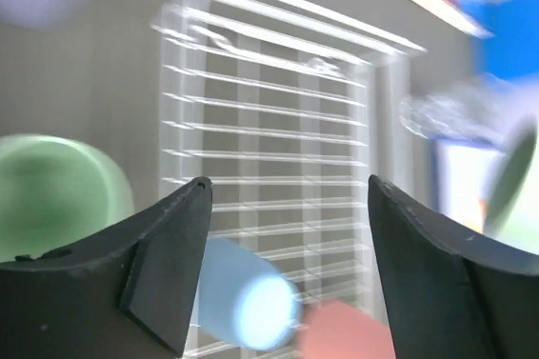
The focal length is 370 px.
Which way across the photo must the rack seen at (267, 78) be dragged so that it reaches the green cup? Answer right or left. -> left
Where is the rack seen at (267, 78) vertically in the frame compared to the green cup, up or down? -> up
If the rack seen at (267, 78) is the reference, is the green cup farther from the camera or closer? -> closer
